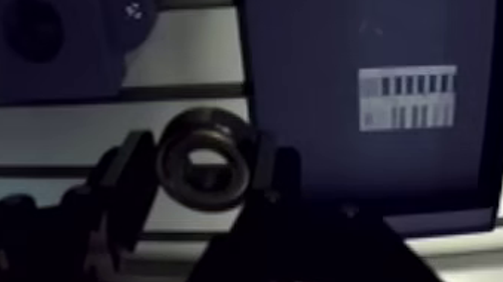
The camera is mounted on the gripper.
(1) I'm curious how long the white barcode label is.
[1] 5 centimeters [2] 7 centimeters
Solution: [1] 5 centimeters
